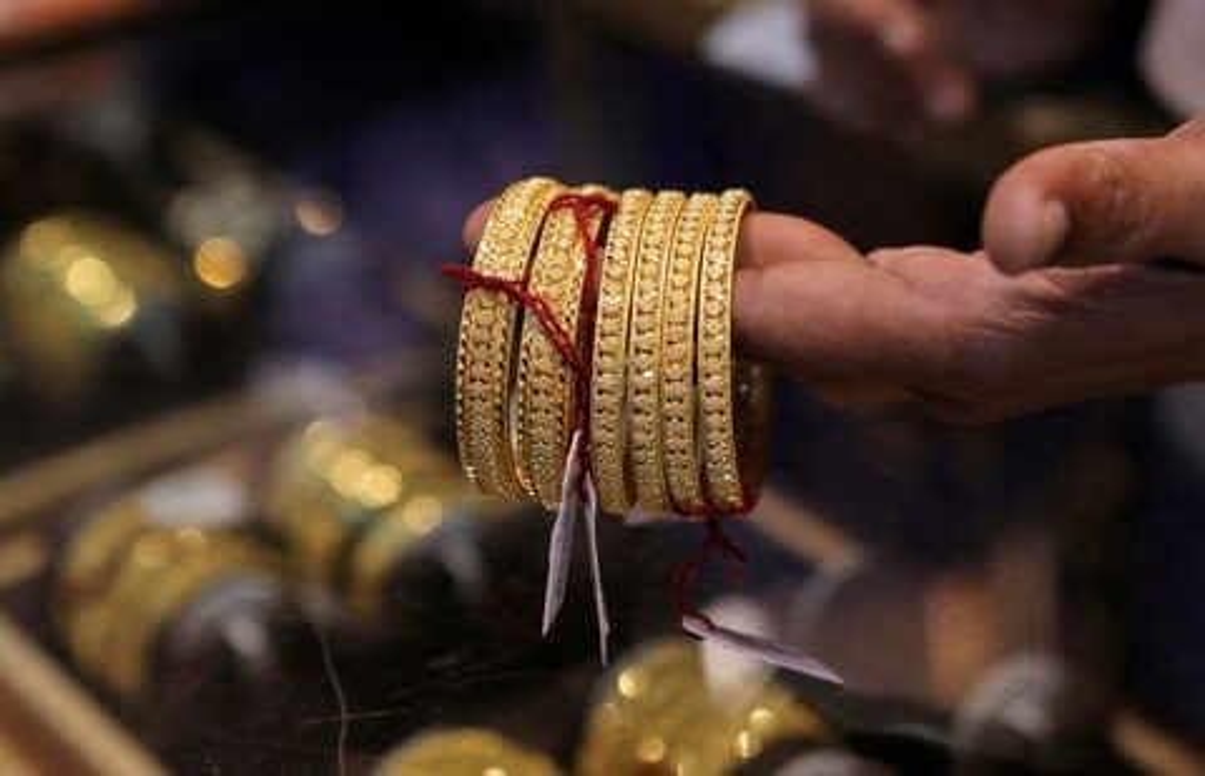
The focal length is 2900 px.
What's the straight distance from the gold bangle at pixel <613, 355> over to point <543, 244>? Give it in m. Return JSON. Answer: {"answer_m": 0.029}
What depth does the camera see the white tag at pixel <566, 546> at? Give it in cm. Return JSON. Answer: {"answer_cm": 59.0}
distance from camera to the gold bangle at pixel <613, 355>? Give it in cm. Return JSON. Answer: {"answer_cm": 55.8}
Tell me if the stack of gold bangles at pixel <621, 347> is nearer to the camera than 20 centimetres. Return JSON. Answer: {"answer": false}
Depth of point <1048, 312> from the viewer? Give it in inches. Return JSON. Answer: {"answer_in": 21.3}
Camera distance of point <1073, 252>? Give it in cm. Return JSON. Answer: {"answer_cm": 49.7}
